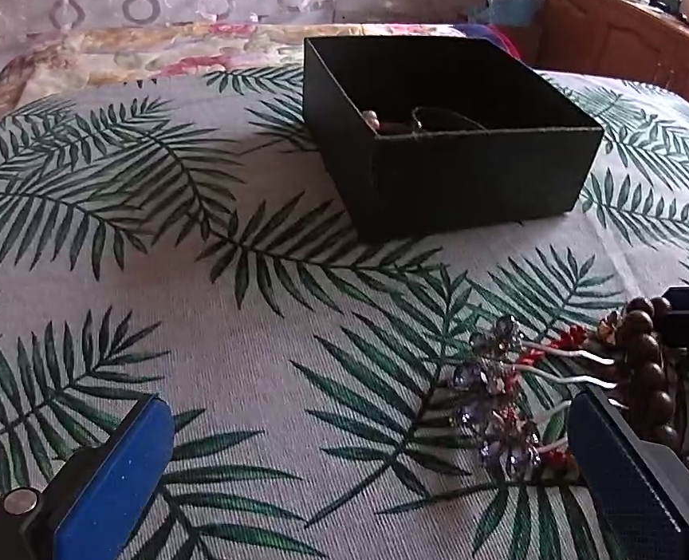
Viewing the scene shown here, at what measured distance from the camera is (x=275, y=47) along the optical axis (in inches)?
46.11

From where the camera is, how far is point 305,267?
213mm

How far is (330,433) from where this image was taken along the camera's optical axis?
15.9cm

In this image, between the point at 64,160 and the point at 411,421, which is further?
the point at 64,160

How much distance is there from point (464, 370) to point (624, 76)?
168.7 cm

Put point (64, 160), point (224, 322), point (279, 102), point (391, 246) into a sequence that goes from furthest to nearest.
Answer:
point (279, 102) > point (64, 160) > point (391, 246) > point (224, 322)

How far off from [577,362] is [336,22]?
2.137m

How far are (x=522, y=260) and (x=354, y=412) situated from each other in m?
0.116

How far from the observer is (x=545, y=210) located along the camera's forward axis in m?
0.246

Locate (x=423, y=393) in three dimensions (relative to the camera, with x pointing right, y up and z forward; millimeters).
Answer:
(28, -41, 172)

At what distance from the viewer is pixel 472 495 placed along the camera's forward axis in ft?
0.476

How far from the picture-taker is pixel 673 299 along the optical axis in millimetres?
193

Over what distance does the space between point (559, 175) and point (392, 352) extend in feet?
0.420

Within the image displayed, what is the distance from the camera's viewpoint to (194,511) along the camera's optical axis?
0.444 feet

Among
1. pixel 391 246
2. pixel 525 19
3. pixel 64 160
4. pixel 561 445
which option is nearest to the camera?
pixel 561 445

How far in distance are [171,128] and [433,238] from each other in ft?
0.600

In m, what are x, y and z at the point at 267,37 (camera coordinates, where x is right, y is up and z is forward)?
(-0.220, 0.668, 1.229)

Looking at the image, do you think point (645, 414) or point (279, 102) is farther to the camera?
point (279, 102)

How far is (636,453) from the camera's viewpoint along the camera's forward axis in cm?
7.8

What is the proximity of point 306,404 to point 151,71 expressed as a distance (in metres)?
1.124

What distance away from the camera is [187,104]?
0.316 meters

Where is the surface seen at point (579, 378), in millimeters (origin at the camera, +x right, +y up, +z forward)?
(94, -41, 179)

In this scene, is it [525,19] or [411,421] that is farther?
[525,19]
